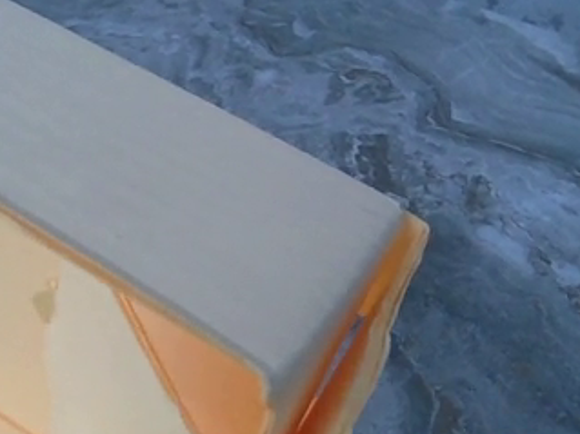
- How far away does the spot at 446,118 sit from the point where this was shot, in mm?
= 460
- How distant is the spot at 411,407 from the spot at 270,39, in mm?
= 334
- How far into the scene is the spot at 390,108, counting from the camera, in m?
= 0.475
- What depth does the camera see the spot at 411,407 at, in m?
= 0.308
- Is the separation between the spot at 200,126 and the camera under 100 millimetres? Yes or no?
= Yes
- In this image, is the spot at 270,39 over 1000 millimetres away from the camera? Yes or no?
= No
